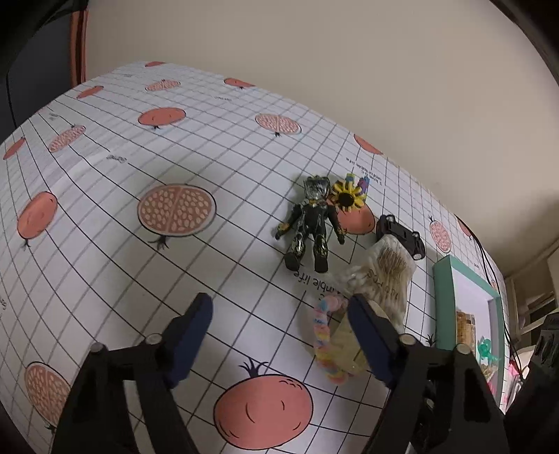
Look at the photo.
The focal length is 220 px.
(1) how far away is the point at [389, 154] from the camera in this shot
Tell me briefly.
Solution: I'd estimate 35.9 centimeters.
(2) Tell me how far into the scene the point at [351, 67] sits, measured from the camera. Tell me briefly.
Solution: That's 28.9 centimeters.
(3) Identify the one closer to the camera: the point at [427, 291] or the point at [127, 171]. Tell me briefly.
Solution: The point at [127, 171] is nearer.
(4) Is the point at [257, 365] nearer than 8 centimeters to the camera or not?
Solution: no
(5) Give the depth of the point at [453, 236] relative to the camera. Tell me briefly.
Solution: Depth: 30.4 centimeters.
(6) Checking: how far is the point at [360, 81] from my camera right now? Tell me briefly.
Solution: About 30.0 centimeters from the camera.
